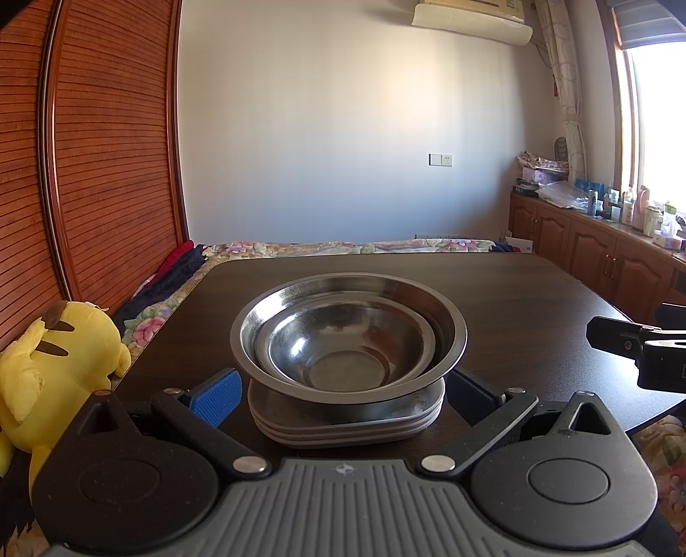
point-to-point distance the dark wooden table located at (536, 309)–the slatted wooden door located at (107, 150)	1.16 m
greater camera distance (the dark wooden table located at (536, 309), the point at (497, 159))	the point at (497, 159)
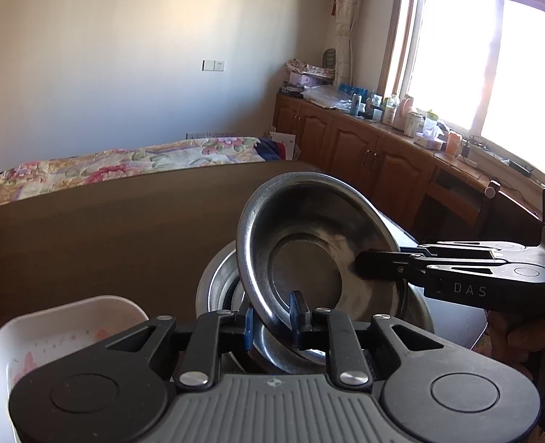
point-to-point distance the floral bedspread located at (127, 162)–the tilted steel bowl located at (309, 253)	1.15 m
greater camera distance (the plain pale wall located at (109, 75), the floral bedspread located at (127, 162))	the plain pale wall
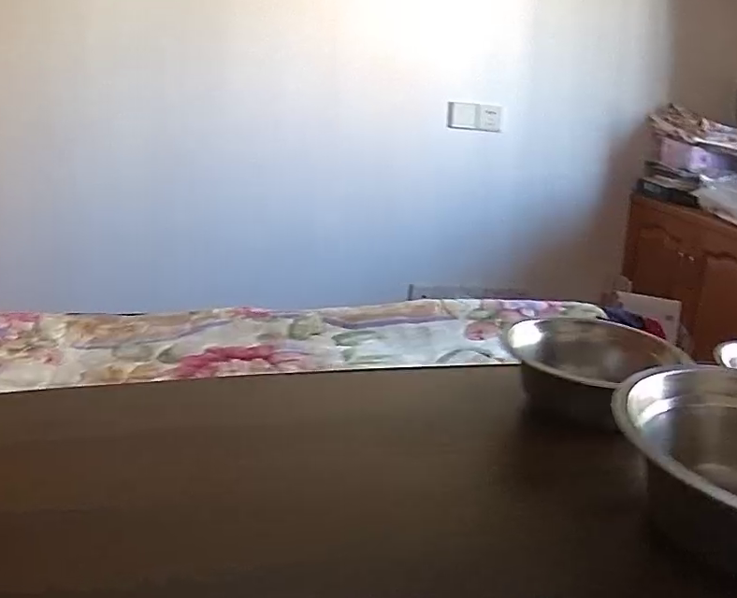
point-to-point distance the point at (292, 237)–the point at (637, 118)	1.22 m
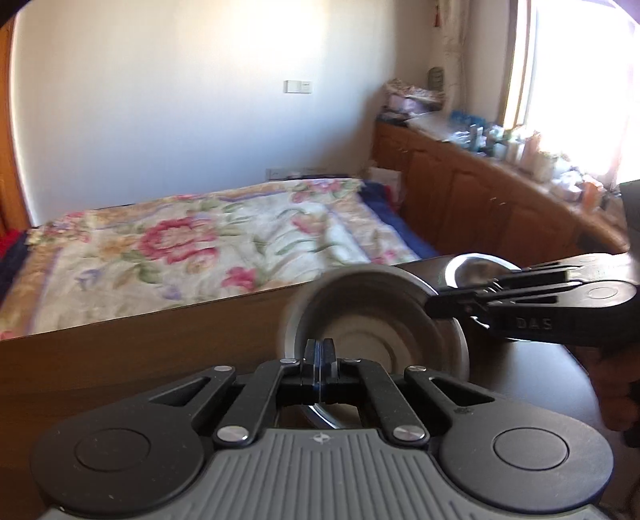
point-to-point distance the dark wooden table located at (120, 360)–the steel bowl located at (372, 320)	0.21 m
